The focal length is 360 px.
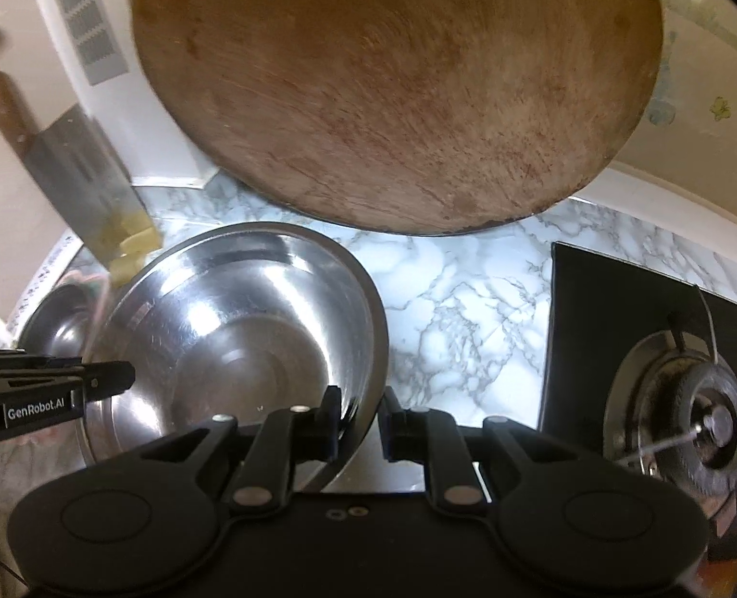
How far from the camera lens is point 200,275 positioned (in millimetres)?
205

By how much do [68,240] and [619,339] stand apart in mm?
583

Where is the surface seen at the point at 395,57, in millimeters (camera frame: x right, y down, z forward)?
(18, -153, 189)

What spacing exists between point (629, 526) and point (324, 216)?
13.36 inches

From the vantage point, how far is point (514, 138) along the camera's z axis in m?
0.22

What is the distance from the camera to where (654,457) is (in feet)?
0.61

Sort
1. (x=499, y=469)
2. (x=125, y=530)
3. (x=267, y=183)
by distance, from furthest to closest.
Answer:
(x=267, y=183) > (x=499, y=469) > (x=125, y=530)

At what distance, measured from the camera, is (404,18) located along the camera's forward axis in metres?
0.16

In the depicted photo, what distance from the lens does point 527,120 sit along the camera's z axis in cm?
20.1

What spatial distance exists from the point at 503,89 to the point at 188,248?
219 mm

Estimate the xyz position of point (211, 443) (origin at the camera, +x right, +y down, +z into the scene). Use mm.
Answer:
(-36, 33, 73)

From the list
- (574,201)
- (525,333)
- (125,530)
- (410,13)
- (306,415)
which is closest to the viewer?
(125,530)

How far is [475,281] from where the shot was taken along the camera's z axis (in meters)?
0.31

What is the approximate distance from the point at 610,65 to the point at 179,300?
12.00 inches

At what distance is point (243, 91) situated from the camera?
9.10 inches

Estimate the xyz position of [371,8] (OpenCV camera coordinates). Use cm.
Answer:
(0.3, -17.4, 16.2)

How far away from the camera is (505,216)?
0.928 feet

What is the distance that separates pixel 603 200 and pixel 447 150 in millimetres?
239

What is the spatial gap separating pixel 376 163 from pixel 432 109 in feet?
0.23

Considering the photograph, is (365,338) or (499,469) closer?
(499,469)

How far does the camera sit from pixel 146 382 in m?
0.18

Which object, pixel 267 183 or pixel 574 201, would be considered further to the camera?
pixel 574 201

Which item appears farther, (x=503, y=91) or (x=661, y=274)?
(x=661, y=274)
